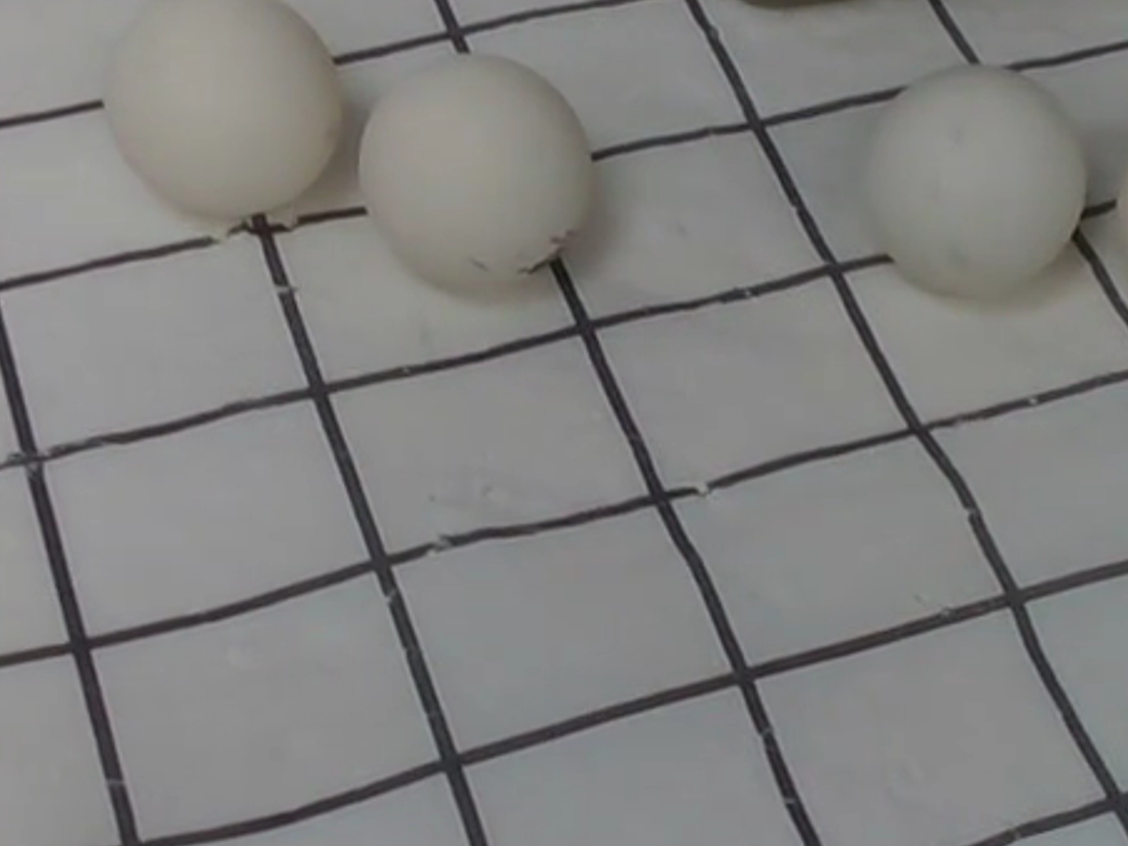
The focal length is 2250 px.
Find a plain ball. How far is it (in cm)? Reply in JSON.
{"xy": [223, 76], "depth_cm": 39.2}
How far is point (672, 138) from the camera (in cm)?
43.6
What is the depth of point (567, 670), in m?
0.363
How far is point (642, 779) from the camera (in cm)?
35.2
